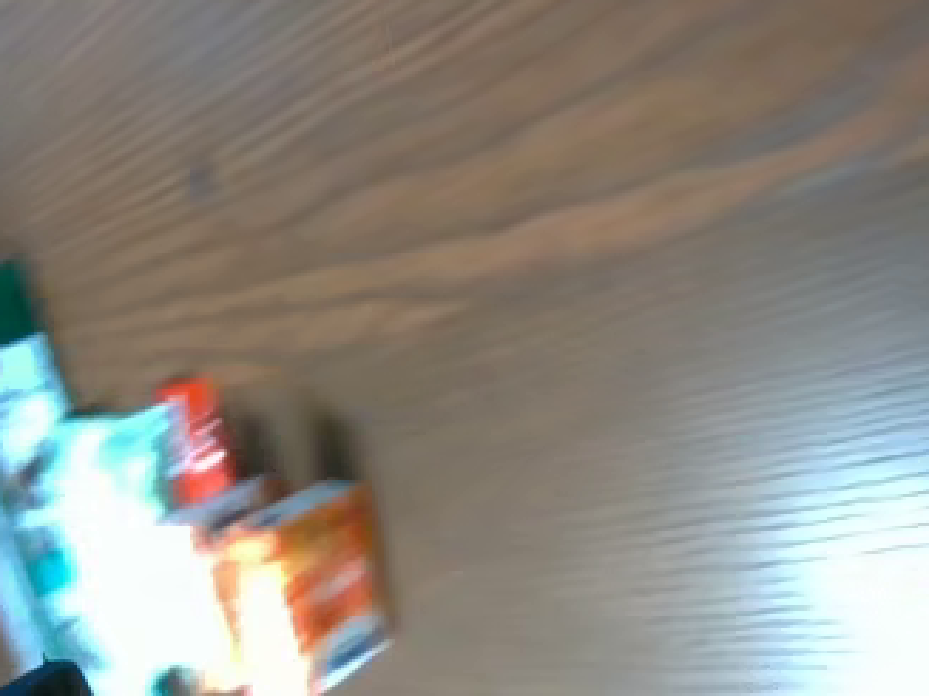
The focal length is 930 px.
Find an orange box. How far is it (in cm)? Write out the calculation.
Location: (291, 555)
Endpoints: (223, 608), (375, 587)
Apparent size = √((375 − 223)² + (608 − 587)²) = 153 px
True size ≈ 5.8 cm
Depth = focal length × true size ÷ apparent size = 930 × 5.8 ÷ 153 = 35.3 cm
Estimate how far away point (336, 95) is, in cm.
32.1
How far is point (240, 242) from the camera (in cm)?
36.9
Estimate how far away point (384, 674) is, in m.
0.398
